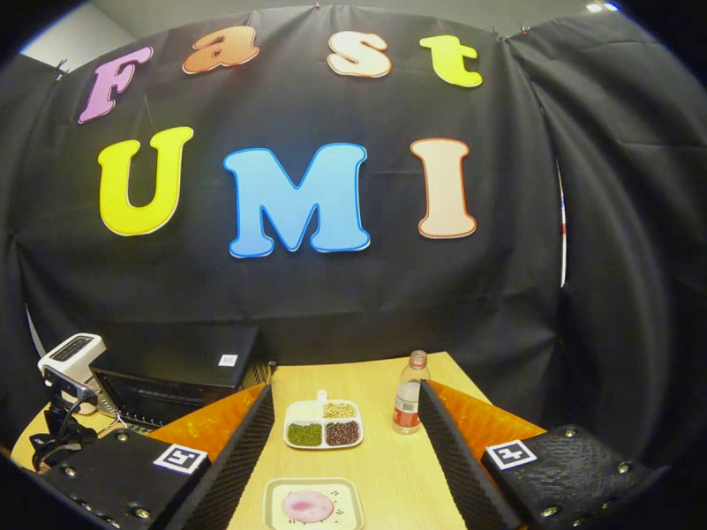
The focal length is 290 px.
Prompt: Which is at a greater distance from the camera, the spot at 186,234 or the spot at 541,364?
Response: The spot at 541,364 is the farther one.

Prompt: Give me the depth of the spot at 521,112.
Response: I'd estimate 63.3 cm.

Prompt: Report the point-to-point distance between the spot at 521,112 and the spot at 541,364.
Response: About 93.9 cm apart.

